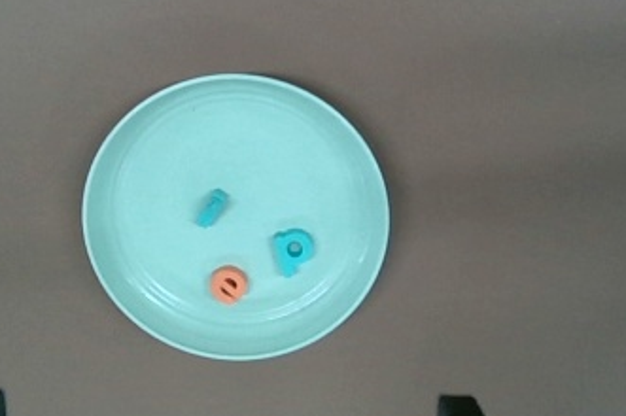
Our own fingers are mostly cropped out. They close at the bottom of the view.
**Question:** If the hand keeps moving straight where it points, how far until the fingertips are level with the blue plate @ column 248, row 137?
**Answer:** Moving straight along its axis, the tool tip reaches the level of the blue plate after 32.3 centimeters.

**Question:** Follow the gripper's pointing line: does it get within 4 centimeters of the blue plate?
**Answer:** yes

